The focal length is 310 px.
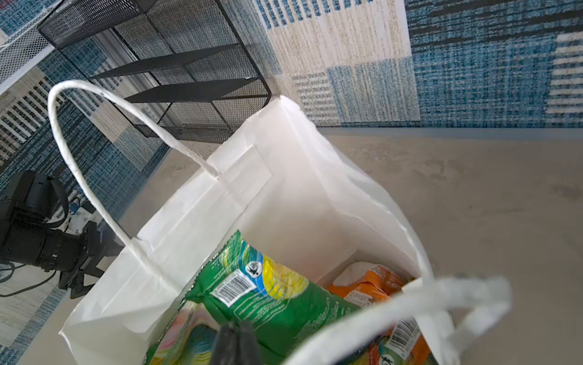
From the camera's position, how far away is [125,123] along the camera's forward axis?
752 millimetres

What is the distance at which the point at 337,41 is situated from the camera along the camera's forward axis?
19.14 inches

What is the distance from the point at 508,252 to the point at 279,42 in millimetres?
410

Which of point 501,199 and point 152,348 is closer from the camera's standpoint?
point 152,348

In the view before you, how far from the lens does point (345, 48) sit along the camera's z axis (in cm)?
49.1

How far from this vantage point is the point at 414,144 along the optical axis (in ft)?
1.65

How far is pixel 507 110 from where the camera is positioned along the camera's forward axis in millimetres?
473

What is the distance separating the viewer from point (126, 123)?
2.479 feet

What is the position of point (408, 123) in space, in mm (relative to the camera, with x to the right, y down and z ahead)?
(185, -93, 552)

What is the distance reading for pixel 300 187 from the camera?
283 millimetres

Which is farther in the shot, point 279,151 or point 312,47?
point 312,47

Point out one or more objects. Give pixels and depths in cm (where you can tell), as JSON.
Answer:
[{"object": "white paper bag", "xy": [279, 181], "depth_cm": 26.8}, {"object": "loop handle", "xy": [371, 325]}]

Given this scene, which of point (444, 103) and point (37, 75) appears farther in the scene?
point (37, 75)

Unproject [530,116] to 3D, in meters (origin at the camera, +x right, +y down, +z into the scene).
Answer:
(0.306, -0.083, 0.470)

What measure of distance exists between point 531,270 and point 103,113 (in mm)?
818

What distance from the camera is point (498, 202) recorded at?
0.41 metres

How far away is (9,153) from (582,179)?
0.90 metres

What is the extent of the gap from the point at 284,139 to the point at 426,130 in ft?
1.14
